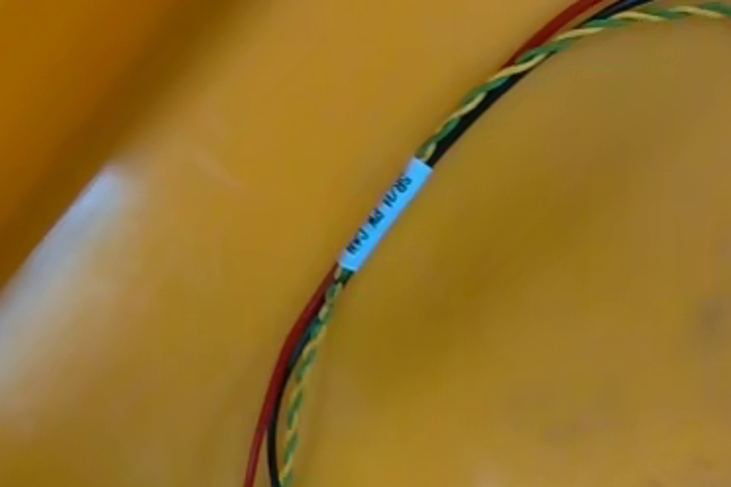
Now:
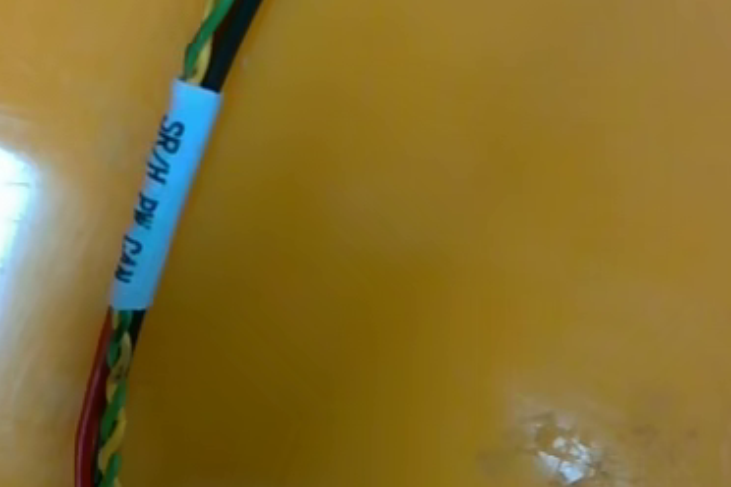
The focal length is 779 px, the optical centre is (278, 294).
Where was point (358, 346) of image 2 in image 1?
[461, 322]
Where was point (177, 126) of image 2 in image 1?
[408, 180]
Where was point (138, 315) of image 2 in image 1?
[350, 274]
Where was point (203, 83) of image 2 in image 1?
[427, 162]
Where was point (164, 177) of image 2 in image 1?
[391, 203]
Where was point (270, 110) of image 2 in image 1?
[454, 183]
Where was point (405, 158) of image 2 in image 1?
[517, 224]
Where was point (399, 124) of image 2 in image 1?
[519, 206]
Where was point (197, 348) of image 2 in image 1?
[372, 302]
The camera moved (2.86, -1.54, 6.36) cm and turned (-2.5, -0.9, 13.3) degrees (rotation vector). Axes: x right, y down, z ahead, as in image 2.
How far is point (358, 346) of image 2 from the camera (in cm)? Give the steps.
In image 1: (461, 322)
Lens distortion: small
Without the rotation = (461, 322) rotated by (2.5, 0.9, -13.3) degrees = (472, 244)
Parallax in x = 472 − 358 = 114 px
Pixels from centre = 472 − 278 = 194 px
Depth = (focal length × move right − pixels from centre × move ahead) ÷ parallax = (779 × 2.86 − 194 × 6.36) ÷ 114 = (2227.94 − 1233.84) ÷ 114 = 994.1 ÷ 114 = 8.7 cm
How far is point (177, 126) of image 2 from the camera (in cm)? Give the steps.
In image 1: (408, 180)
Lens distortion: small
Without the rotation = (408, 180) rotated by (2.5, 0.9, -13.3) degrees = (388, 116)
Parallax in x = 388 − 177 = 211 px
Pixels from centre = 388 − 278 = 110 px
Depth = (focal length × move right − pixels from centre × move ahead) ÷ parallax = (779 × 2.86 − 110 × 6.36) ÷ 211 = (2227.94 − 699.6) ÷ 211 = 1528.34 ÷ 211 = 7.2 cm
